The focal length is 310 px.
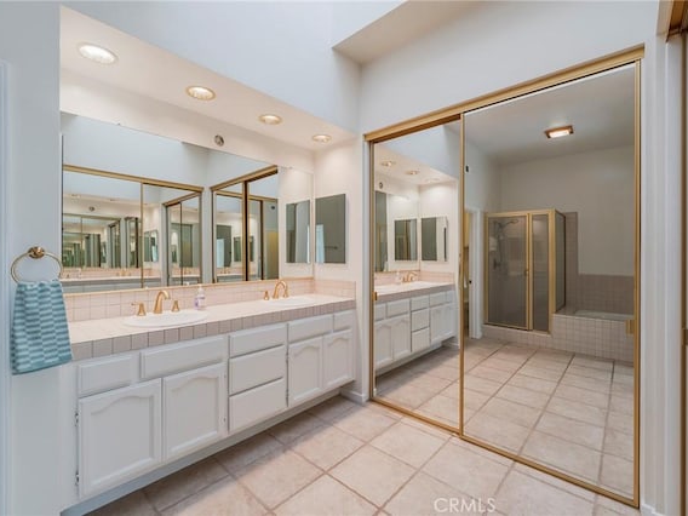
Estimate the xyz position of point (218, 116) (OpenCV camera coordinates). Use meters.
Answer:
(-1.02, -1.14, 2.47)

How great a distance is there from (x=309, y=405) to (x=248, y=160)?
2227 millimetres

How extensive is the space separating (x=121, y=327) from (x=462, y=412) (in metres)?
2.33

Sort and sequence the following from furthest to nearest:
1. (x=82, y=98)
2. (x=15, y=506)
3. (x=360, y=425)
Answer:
1. (x=360, y=425)
2. (x=82, y=98)
3. (x=15, y=506)

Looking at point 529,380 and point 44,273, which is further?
point 529,380

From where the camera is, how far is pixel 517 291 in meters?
2.81

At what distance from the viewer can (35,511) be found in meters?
1.24

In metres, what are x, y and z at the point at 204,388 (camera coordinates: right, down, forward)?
(-0.83, 0.77, 1.80)

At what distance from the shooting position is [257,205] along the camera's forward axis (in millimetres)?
2928

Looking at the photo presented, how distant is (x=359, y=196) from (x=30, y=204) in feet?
7.14

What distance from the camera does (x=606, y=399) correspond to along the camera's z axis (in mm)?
2222

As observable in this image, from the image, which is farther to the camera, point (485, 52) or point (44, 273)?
point (485, 52)

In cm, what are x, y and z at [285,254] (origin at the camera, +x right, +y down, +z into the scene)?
(-60, -3, 313)

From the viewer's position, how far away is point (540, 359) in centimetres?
271

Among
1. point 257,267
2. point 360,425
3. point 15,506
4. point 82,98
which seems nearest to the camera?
point 15,506

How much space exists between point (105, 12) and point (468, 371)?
3.42m

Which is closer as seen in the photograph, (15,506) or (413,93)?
(15,506)

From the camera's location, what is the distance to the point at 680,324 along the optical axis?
4.95ft

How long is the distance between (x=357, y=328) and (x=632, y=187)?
6.91 feet

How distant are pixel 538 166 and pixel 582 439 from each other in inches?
76.9

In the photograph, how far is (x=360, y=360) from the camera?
2877 mm

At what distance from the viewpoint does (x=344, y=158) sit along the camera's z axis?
9.85 feet

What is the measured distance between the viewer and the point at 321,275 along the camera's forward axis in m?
3.19
